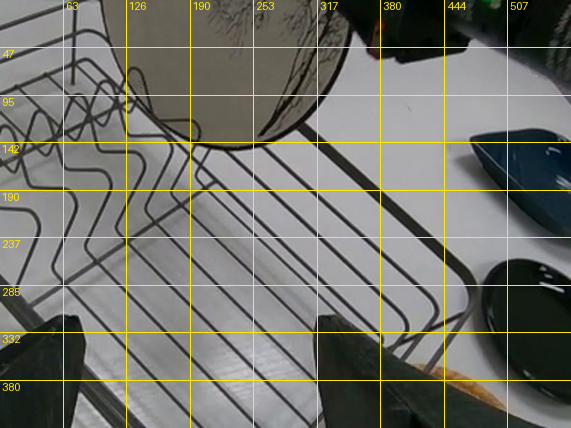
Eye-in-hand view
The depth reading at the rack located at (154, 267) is 46.0 cm.
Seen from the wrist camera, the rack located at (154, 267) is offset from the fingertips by 4.3 cm to the left.
